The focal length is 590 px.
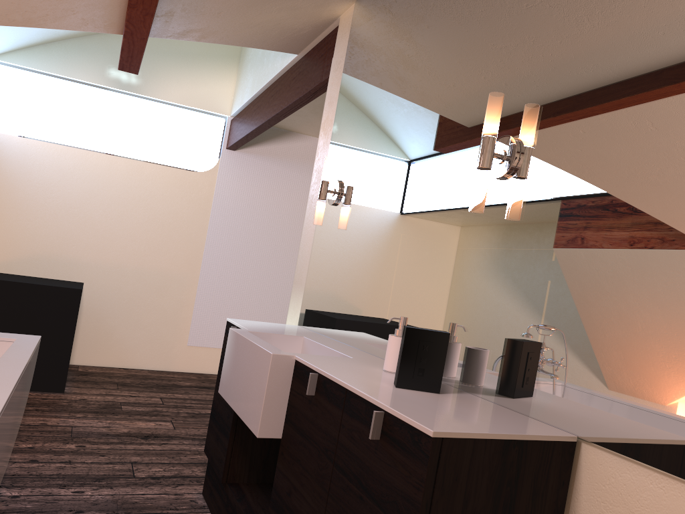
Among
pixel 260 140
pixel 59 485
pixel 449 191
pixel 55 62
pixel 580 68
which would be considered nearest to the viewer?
pixel 580 68

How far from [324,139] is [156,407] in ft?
7.85

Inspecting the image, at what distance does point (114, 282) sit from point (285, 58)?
2631 mm

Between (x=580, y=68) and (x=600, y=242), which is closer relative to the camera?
(x=600, y=242)

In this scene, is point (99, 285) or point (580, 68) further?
point (99, 285)

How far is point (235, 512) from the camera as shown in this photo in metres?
2.32

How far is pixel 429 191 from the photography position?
2.01 m

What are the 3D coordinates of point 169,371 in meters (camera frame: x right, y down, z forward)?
(-1.66, 0.87, 5.70)

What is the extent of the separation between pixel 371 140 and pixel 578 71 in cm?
117

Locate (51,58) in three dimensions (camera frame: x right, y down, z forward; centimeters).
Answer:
(-253, -194, 517)

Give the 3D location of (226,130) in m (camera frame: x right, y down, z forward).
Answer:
(-1.13, -1.46, 5.77)

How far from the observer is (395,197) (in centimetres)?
223

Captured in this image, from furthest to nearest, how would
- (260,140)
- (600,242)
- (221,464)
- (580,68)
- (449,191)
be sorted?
(260,140)
(221,464)
(449,191)
(580,68)
(600,242)

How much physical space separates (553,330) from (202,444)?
275 cm

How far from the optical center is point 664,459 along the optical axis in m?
1.09

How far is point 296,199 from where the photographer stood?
6.06 meters

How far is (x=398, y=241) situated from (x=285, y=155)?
4.09m

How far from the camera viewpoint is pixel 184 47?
5608mm

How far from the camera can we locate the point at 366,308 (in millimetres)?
2305

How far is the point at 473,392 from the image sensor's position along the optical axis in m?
1.62

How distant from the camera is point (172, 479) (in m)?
2.99

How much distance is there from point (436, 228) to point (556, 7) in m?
0.71

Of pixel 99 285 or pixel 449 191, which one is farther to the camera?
pixel 99 285
